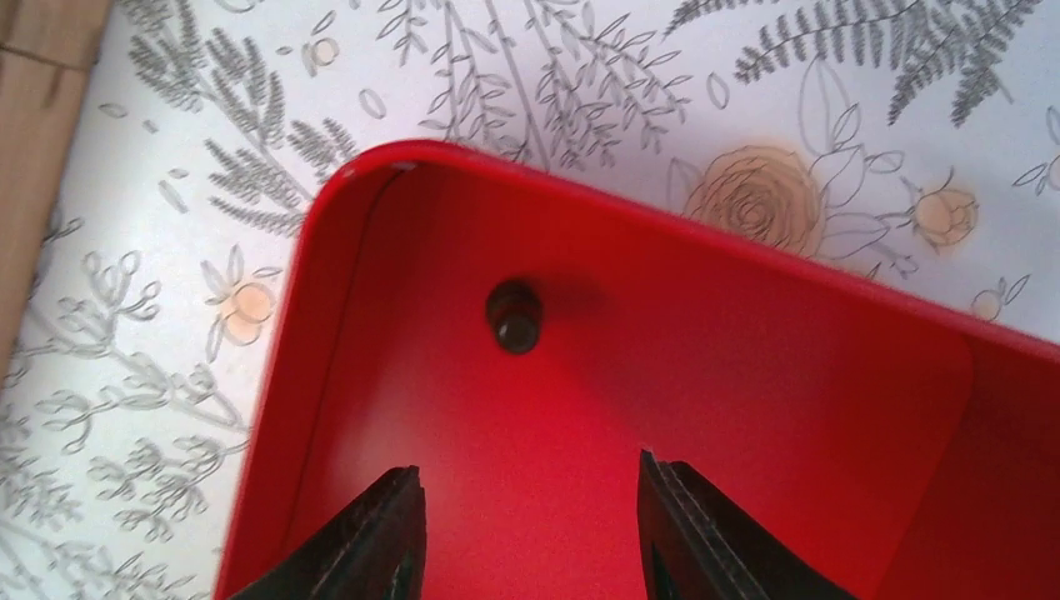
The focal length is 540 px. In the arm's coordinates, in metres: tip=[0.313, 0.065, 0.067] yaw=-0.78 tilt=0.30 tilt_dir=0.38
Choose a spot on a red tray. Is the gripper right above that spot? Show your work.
Red tray: at (859, 406)
Going straight down, the gripper lands at: (521, 390)
Gap right in the image ≈ 0.102 m
Gap up in the image ≈ -0.009 m
Image right, in the arm's axes = (cos(yaw), sin(yaw)) = (cos(-0.78), sin(-0.78)) = (0.711, -0.703)
Image up, in the arm's axes = (-sin(yaw), cos(yaw)) = (0.703, 0.711)
Move = gap right × image right + gap up × image up = 0.102 × (0.711, -0.703) + (-0.009) × (0.703, 0.711) = (0.066, -0.078) m
New position = tip + move = (0.313, 0.065) + (0.066, -0.078) = (0.379, -0.013) m
Distance to move = √(0.066² + (-0.078)²) = 0.102 m
Lined up (within 0.02 m)? 0.102 ≥ 0.02, so no
